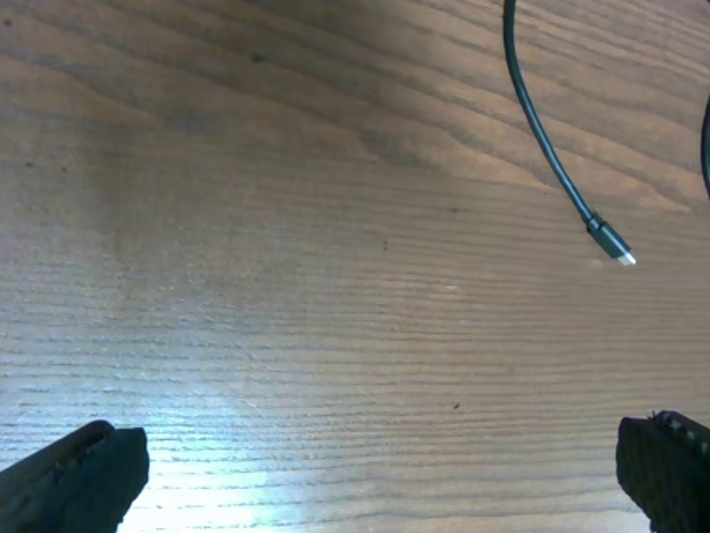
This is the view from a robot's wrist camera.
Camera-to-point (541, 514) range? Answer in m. 0.267m
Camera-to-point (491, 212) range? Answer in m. 0.251m
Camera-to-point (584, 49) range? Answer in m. 0.268m
